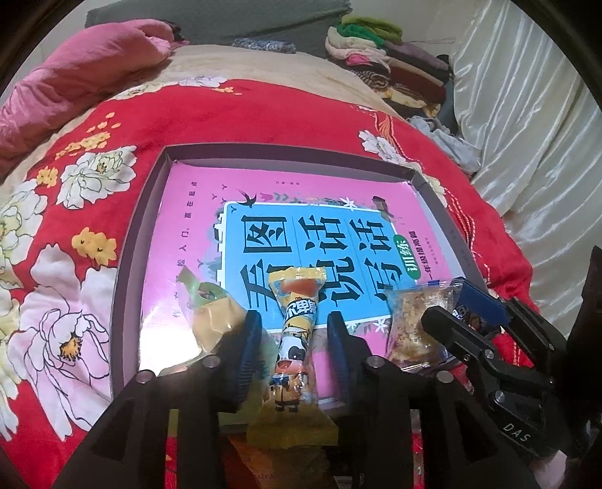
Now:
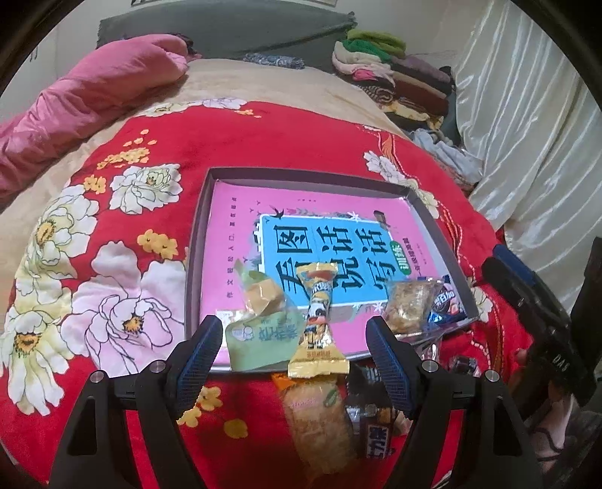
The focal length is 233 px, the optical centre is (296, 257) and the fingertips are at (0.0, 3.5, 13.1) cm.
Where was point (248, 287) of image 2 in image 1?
[196, 310]
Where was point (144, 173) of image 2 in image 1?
[96, 159]
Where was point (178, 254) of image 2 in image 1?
[115, 259]
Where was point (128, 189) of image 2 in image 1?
[76, 179]
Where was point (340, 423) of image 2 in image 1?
out of view
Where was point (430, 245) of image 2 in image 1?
[442, 240]
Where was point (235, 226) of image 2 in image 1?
[191, 218]
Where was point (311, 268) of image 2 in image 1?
[289, 275]
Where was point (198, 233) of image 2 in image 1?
[140, 230]
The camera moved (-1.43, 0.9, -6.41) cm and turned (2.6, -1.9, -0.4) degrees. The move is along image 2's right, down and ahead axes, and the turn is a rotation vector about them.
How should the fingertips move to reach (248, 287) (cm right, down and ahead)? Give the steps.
Same point in image 1: (196, 310)
Lens distortion: too large to triangulate
Depth by eye ≈ 17.6 cm
Right of the camera = (x - centre x) * depth / focal length = (248 - 296) * 17.6 / 233 = -3.6 cm
Down from the camera = (y - centre y) * depth / focal length = (287 - 257) * 17.6 / 233 = 2.3 cm
Offset = (right, down, depth) - fingertips = (-3.6, 2.3, 17.6) - (0.0, 3.5, 13.1) = (-3.6, -1.2, 4.5) cm
If I closed now, would that point be between the fingertips? no
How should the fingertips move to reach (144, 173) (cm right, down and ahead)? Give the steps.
Same point in image 1: (96, 159)
Lens distortion: too large to triangulate
Depth by eye ≈ 24.1 cm
Right of the camera ≈ -19.8 cm
Down from the camera ≈ -11.0 cm
Offset = (right, down, depth) - fingertips = (-19.8, -11.0, 24.1) - (0.0, 3.5, 13.1) = (-19.8, -14.5, 11.0) cm
If I closed now, would that point be between the fingertips? no
